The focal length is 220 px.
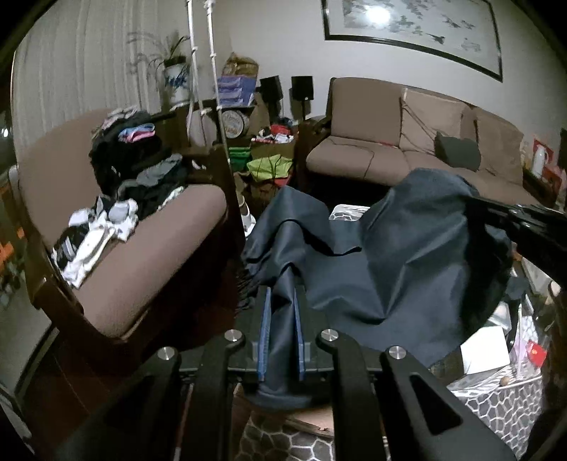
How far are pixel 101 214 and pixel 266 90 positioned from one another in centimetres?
156.1

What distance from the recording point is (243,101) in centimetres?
152.1

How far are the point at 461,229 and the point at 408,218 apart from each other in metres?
0.05

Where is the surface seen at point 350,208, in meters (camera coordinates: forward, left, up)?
(0.694, -0.223, 0.097)

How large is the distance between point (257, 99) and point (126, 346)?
72.83 inches

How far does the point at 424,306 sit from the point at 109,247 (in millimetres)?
774

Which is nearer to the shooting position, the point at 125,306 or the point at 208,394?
the point at 208,394

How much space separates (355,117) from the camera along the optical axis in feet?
4.67

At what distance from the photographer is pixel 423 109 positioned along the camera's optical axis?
3.683 ft

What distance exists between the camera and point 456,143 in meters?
1.06

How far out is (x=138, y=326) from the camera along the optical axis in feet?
1.66

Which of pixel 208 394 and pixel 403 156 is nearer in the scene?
pixel 208 394

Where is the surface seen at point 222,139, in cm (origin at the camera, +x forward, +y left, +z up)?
(115.4, 34.9, 57.1)

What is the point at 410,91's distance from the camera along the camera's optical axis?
1.12 m

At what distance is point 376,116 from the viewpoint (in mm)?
1339

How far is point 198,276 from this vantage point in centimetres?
80.5

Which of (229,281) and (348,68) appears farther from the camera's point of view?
(348,68)

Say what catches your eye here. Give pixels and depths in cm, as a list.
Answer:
- dark navy fabric garment (390,255): 15.6 cm
